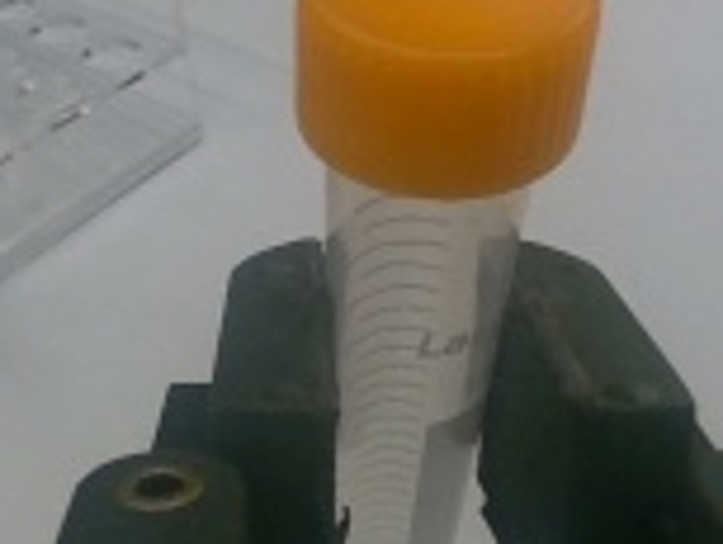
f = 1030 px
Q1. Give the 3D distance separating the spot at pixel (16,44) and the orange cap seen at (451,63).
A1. 27.1 cm

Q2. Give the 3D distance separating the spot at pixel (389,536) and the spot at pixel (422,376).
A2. 2.5 cm

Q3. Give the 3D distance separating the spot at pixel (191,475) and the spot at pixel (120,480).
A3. 0.5 cm

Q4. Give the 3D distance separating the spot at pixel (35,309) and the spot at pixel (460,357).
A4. 20.4 cm

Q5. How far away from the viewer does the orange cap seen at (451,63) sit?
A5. 5.9 cm

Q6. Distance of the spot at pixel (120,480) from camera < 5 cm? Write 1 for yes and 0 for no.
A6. 0

